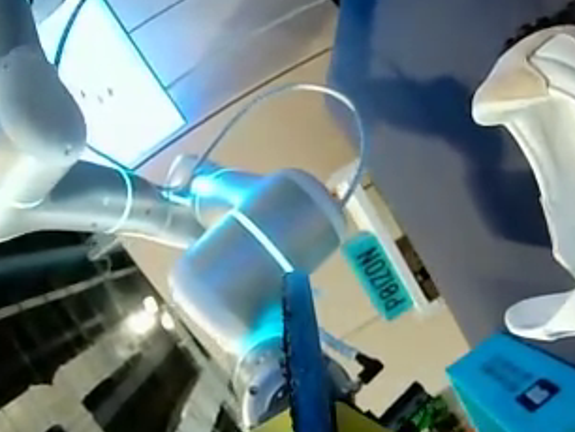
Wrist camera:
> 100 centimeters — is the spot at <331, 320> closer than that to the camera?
nope
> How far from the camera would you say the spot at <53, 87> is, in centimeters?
34.8 centimeters.
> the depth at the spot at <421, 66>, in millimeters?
Approximately 450 millimeters.
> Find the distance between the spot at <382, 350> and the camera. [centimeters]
The spot at <382, 350> sits about 241.2 centimeters away.
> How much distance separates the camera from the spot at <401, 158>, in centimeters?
Close to 72.3 centimeters.
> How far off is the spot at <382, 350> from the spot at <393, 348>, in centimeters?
Roughly 7.8 centimeters in a straight line.
